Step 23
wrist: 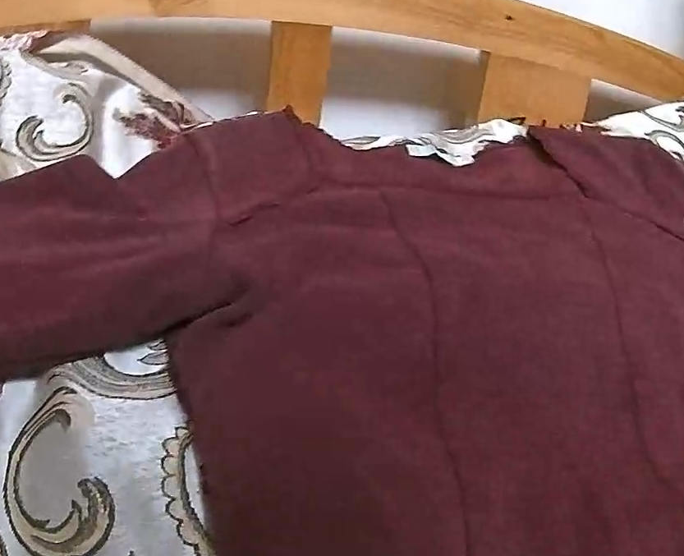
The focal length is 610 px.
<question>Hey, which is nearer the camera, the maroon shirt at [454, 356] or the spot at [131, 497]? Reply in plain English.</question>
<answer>The spot at [131, 497] is in front.</answer>
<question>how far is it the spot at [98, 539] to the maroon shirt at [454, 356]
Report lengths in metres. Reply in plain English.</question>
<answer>Just about 0.176 meters.</answer>
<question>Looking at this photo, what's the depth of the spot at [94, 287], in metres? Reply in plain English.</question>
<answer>Depth: 0.267 meters.</answer>
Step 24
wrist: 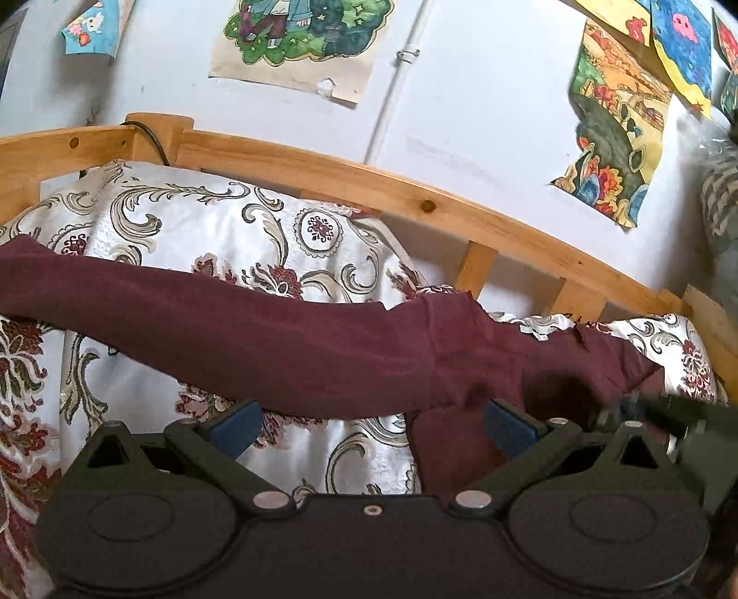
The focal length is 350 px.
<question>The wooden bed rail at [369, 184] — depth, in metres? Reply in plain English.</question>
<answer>Estimated at 0.458 meters.</answer>
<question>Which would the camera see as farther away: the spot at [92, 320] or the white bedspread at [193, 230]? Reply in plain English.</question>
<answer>The more distant is the white bedspread at [193, 230].</answer>
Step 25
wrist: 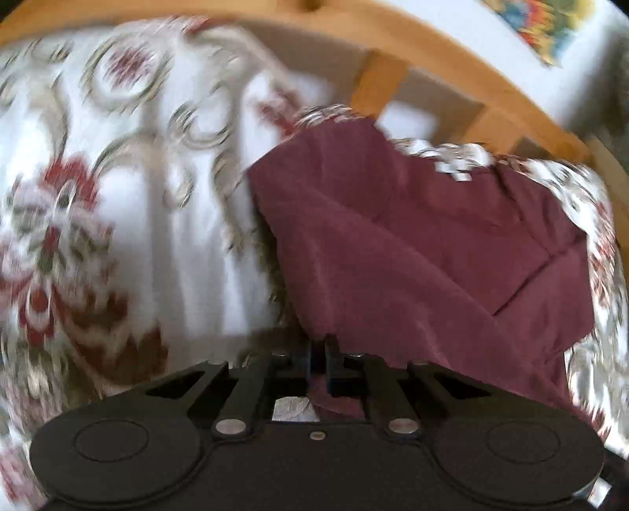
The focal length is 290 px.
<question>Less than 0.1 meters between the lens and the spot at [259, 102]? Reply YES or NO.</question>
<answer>NO.</answer>
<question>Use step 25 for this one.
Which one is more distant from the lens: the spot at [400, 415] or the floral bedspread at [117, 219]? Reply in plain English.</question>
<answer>My answer is the floral bedspread at [117, 219].</answer>
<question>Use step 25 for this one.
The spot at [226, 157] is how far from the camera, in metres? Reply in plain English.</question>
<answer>Roughly 0.194 meters from the viewpoint.</answer>
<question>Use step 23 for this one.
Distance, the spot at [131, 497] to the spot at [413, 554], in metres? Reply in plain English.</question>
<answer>Close to 0.104 meters.</answer>
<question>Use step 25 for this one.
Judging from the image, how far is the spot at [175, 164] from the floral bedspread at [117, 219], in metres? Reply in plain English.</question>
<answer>They're about 0.054 meters apart.</answer>
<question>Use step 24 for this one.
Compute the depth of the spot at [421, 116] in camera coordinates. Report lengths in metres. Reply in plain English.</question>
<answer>The spot at [421, 116] sits about 0.474 meters away.</answer>
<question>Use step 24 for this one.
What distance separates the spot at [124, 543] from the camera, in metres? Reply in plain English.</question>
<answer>Maybe 0.038 meters.</answer>
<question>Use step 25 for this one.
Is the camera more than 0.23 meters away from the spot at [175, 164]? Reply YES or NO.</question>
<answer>NO.</answer>
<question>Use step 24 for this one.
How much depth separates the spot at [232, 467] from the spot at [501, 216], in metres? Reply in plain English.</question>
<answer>Looks like 0.413 meters.</answer>
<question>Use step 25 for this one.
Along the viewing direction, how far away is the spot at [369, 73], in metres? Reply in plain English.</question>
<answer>I'd say 0.266 meters.</answer>
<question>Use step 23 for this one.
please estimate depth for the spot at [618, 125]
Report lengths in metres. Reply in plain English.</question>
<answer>About 0.520 meters from the camera.</answer>
